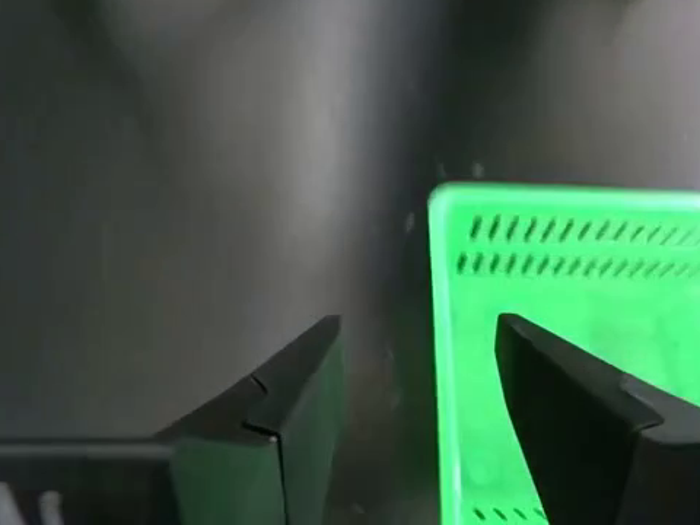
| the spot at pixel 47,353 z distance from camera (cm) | 19.6 |
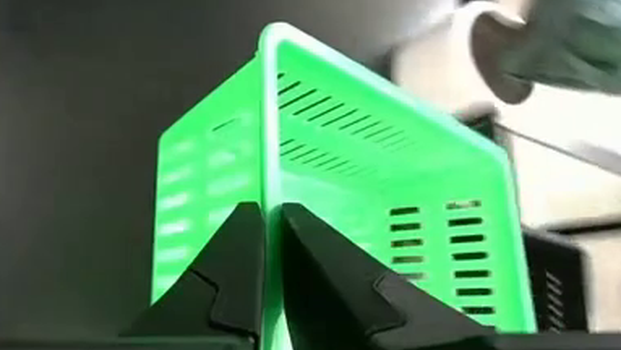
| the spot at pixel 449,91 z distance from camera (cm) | 43.9 |
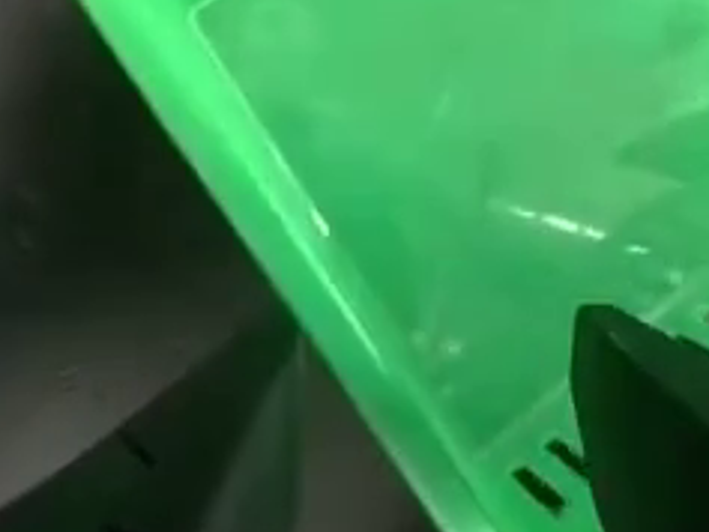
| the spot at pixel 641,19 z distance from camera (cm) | 16.6 |
